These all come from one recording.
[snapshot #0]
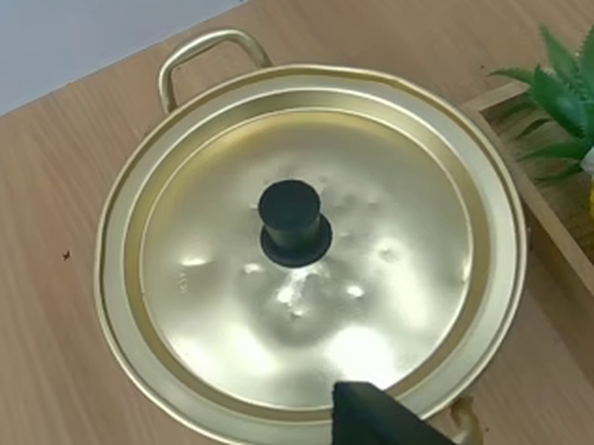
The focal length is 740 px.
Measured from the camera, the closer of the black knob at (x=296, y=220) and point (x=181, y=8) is the black knob at (x=296, y=220).
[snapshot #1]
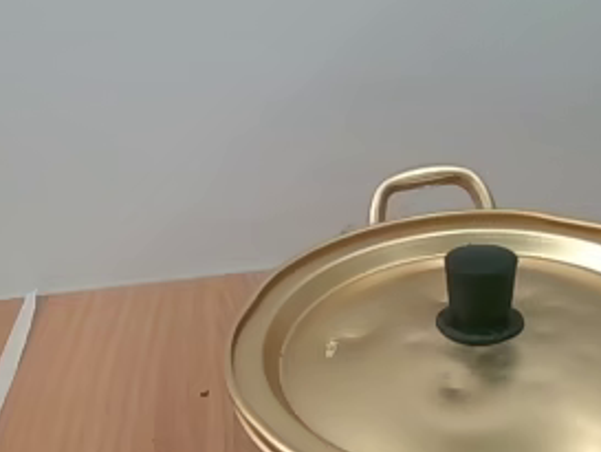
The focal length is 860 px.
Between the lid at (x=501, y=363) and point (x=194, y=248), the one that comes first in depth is the lid at (x=501, y=363).
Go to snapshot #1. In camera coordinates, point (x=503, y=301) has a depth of 27.0 cm.
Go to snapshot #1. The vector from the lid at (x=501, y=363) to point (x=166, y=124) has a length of 25.5 cm.
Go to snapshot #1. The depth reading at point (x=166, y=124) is 45.8 cm.
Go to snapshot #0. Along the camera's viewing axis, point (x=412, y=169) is 30.8 cm out.
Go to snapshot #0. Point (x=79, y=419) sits 34.6 cm from the camera.
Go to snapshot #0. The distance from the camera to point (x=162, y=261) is 30.2 cm.
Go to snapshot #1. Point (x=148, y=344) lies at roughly 43.6 cm from the camera.
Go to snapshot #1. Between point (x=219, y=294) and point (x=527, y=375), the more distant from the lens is point (x=219, y=294).
